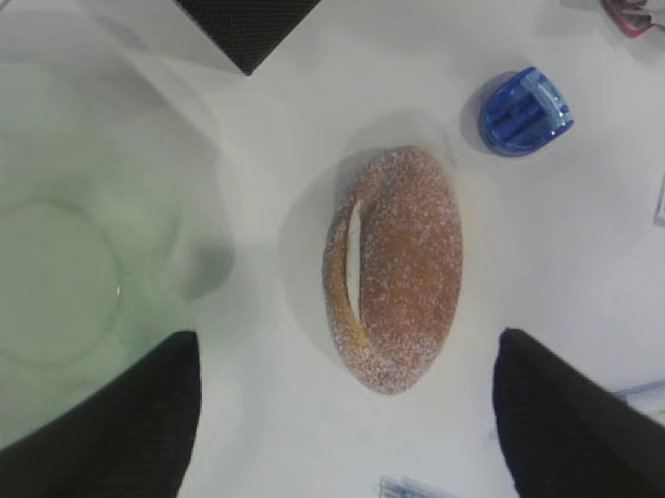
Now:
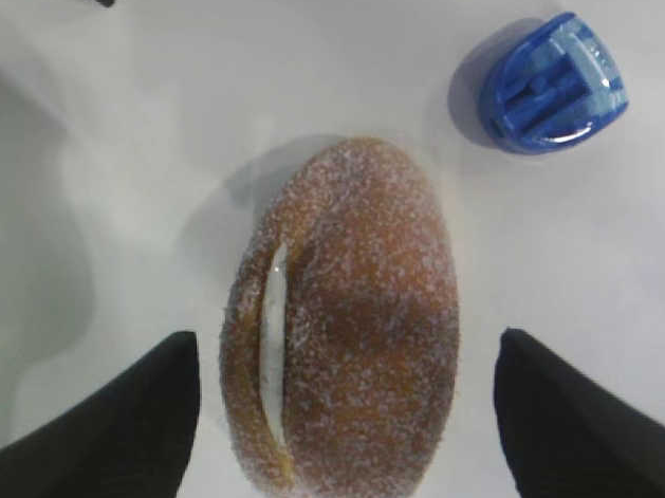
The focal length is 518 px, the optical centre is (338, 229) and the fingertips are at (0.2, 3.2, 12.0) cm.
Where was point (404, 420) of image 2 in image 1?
[428, 296]
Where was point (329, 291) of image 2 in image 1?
[385, 224]
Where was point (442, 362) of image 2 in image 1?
[450, 265]
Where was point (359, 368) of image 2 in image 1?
[403, 265]
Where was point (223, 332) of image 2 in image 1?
[325, 251]
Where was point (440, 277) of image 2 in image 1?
[449, 218]
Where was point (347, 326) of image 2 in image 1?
[396, 243]
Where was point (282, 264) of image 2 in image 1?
[358, 212]
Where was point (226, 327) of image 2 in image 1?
[327, 248]
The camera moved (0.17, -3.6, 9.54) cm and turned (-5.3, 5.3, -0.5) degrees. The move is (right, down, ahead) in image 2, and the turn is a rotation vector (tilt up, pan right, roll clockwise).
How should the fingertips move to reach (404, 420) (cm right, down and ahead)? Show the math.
Same point in image 1: (428, 296)
Lens distortion: small
Without the rotation = (428, 296) rotated by (5.3, -5.3, 0.5) degrees = (378, 248)
Parallax in y = 248 − 420 = -172 px
Pixels from centre = 248 − 229 = 19 px
Depth = (focal length × move down − pixels from centre × move ahead) / parallax = (518 × (-3.6) − 19 × 9.54) / (-172) = (-1864.8 − 181.26) / (-172) = -2046.06 / (-172) = 11.9 cm
Right of the camera = (x − centre x) × depth / focal length = (404 − 338) × 11.9 / 518 = 1.5 cm
Down from the camera = (y − centre y) × depth / focal length = (420 − 229) × 11.9 / 518 = 4.4 cm
From the fingertips = (right, down, depth) − fingertips = (1.5, 4.4, 11.9) − (0.2, 3.2, 12.0) = (1.3, 1.2, -0.1) cm
Is that point where the fingertips would close? maybe
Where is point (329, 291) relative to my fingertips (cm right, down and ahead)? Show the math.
Same point in image 1: (385, 224)
Lens distortion: small
Without the rotation = (385, 224) rotated by (5.3, -5.3, 0.5) degrees = (337, 176)
Parallax in y = 176 − 291 = -115 px
Pixels from centre = 176 − 229 = -53 px
Depth = (focal length × move down − pixels from centre × move ahead) / parallax = (518 × (-3.6) − (-53) × 9.54) / (-115) = (-1864.8 − (-505.62)) / (-115) = -1359.18 / (-115) = 11.8 cm
Right of the camera = (x − centre x) × depth / focal length = (329 − 338) × 11.8 / 518 = -0.2 cm
Down from the camera = (y − centre y) × depth / focal length = (291 − 229) × 11.8 / 518 = 1.4 cm
From the fingertips = (right, down, depth) − fingertips = (-0.2, 1.4, 11.8) − (0.2, 3.2, 12.0) = (-0.4, -1.8, -0.2) cm
Is that point where the fingertips would close? maybe
